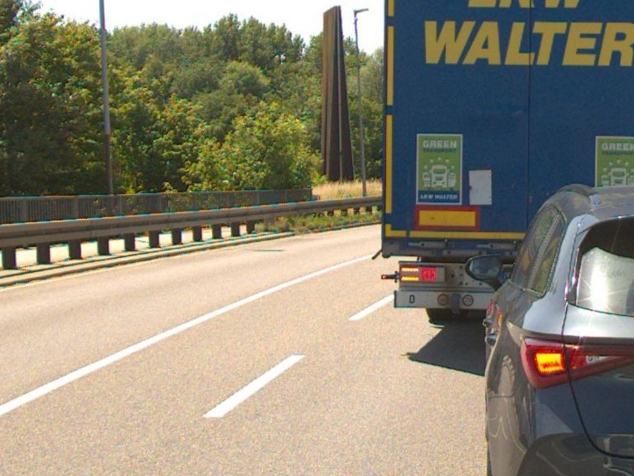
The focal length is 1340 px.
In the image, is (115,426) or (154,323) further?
(154,323)

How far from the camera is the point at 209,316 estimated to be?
48.9 feet

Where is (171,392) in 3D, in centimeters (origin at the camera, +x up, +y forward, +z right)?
(-102, 958, -100)

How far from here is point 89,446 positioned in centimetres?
775

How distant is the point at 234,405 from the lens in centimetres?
910

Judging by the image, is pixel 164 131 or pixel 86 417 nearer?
pixel 86 417

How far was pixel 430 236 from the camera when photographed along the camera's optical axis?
1158 centimetres

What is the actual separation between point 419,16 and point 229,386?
3.69m

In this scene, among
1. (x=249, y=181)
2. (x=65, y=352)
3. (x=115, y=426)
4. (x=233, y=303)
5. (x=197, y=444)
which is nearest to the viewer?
(x=197, y=444)

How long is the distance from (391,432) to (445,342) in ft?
14.0

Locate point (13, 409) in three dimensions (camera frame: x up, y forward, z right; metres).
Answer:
(-1.06, 9.11, -1.97)

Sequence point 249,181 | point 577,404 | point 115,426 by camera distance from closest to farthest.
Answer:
1. point 577,404
2. point 115,426
3. point 249,181

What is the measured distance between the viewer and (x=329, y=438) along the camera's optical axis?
7825 millimetres

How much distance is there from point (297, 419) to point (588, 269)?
432 centimetres

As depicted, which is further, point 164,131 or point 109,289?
point 164,131

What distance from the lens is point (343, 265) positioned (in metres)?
23.0

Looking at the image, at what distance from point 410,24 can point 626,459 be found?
7829 mm

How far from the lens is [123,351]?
11.8m

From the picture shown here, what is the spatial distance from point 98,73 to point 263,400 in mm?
27813

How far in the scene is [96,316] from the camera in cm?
1495

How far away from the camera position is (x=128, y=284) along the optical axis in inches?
766

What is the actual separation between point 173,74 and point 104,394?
4039 cm

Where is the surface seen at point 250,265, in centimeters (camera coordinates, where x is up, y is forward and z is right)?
(-44, 2311, -111)
